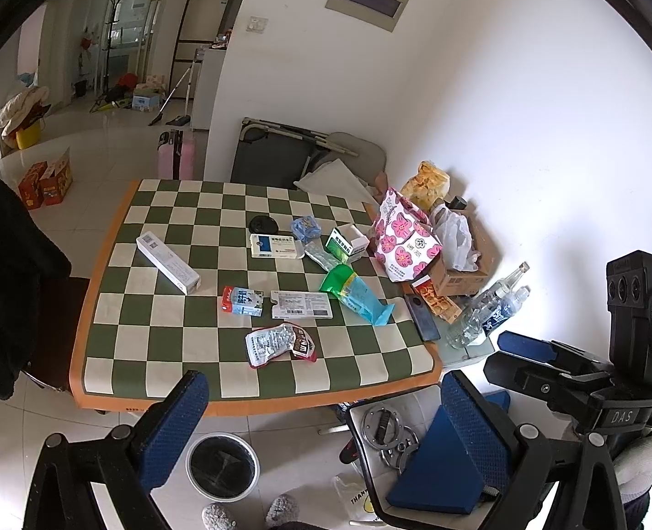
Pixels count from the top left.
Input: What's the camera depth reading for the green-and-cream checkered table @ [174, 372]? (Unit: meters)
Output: Approx. 0.430 meters.
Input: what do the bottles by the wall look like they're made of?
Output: they look like clear plastic or glass.
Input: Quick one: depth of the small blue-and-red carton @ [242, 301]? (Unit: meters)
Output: Approx. 0.550 meters.
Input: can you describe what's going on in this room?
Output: it's a cluttered room with a checkered table holding a scatter of packets and small boxes, with bags and bottles piled near the wall. black robot grippers with blue pads reach in from the bottom and right, and someone's shoes show at the bottom edge. further back there's a suitcase and a hallway with more things on the floor.
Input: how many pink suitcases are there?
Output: just one
